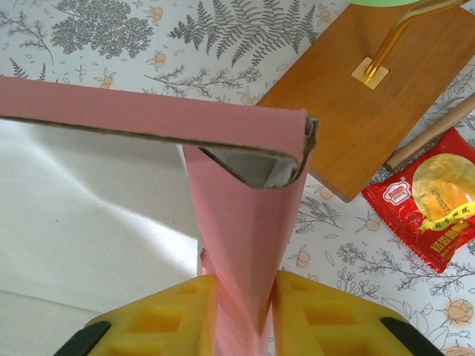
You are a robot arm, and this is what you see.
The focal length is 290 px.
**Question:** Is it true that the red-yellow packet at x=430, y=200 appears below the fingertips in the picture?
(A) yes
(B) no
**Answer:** (B)

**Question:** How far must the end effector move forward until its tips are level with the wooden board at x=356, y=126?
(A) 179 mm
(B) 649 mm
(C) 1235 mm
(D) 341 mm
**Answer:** (A)

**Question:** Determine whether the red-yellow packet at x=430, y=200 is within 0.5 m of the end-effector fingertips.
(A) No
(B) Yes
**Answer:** (B)

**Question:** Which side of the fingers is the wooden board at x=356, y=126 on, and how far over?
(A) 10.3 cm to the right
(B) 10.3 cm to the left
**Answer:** (A)

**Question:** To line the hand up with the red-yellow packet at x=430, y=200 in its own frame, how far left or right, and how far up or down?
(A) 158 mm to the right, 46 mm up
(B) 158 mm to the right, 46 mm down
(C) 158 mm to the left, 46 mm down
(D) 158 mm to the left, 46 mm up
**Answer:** (B)

